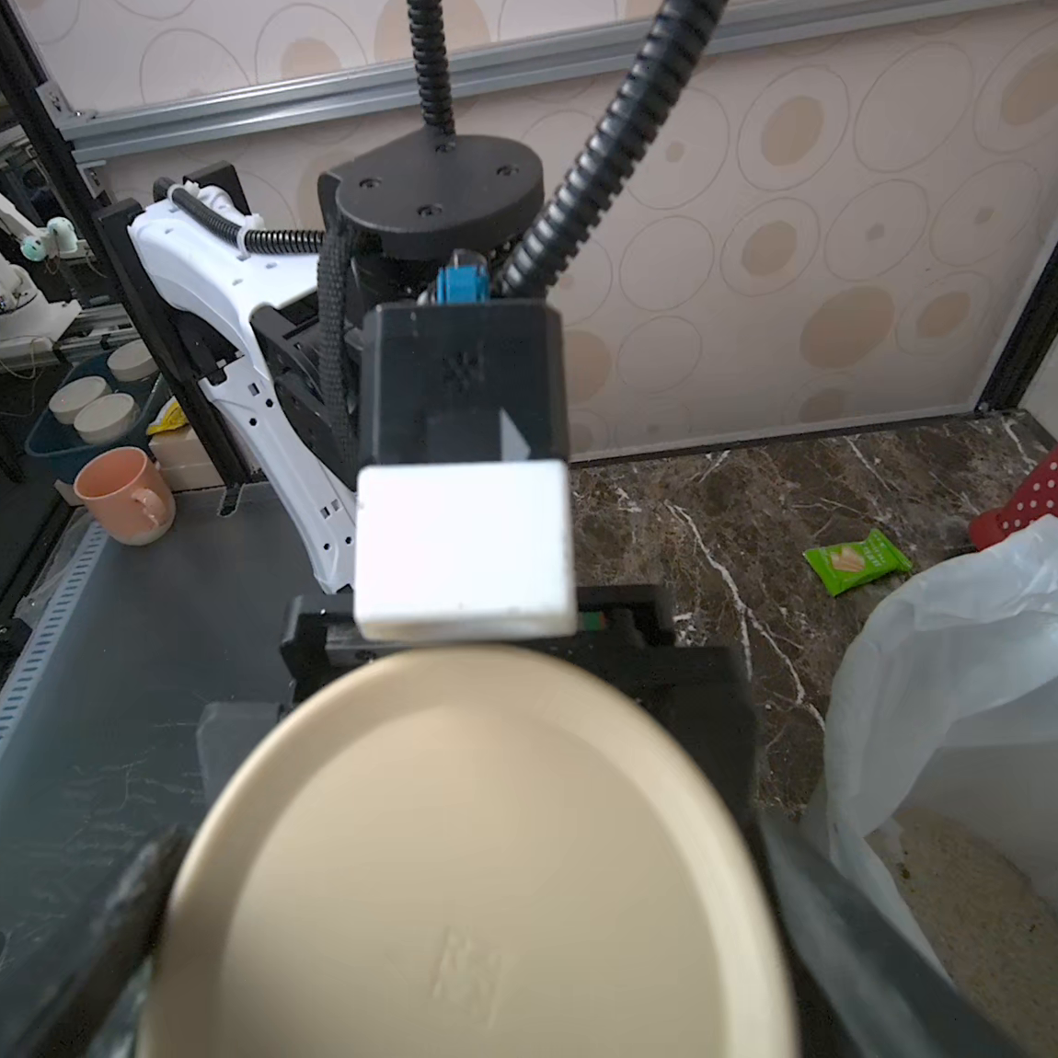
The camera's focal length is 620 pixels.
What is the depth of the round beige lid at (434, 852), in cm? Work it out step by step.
Physical size ≈ 6.9 cm
Opposite edges: (189, 852), (746, 852)
Size in the image = 746 - 189 = 557 px
Depth = focal length · physical size / size in the image = 620 · 6.9 / 557 = 7.7 cm
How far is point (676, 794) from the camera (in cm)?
7.8
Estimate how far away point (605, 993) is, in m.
0.070
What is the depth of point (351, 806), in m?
0.080
